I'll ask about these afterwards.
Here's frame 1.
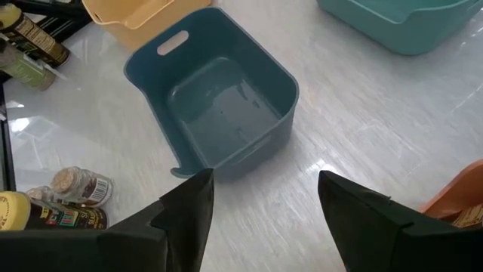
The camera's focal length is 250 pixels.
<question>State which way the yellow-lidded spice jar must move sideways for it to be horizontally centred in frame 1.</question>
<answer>right</answer>
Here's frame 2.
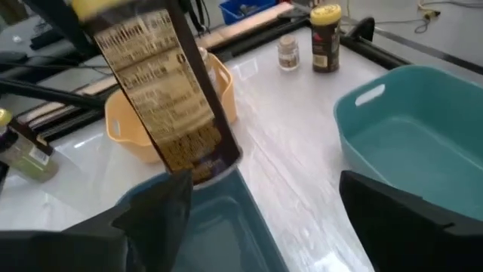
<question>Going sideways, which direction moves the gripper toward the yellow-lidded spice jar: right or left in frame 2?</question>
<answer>right</answer>
